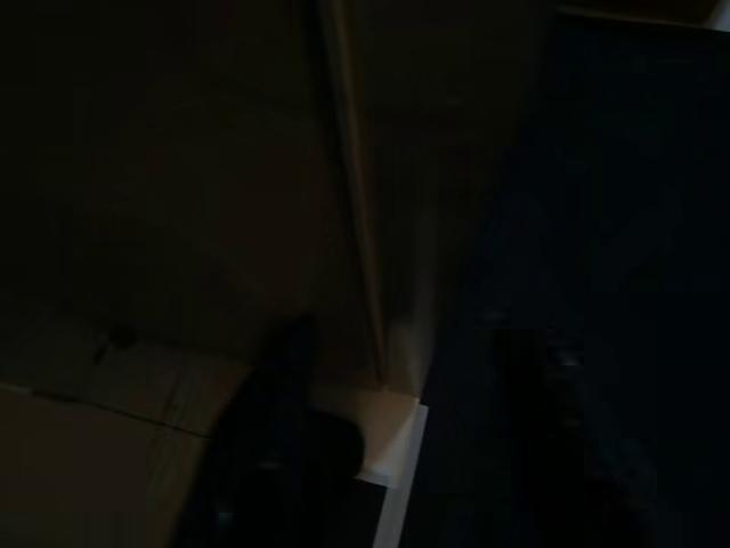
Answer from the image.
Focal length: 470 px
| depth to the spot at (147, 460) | 0.650 m |
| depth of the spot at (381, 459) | 0.613 m |
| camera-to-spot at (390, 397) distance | 0.630 m |
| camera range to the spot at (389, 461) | 0.612 m |
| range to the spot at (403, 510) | 0.582 m |
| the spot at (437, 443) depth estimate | 0.618 m |
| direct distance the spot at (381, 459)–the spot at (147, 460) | 0.330 m |
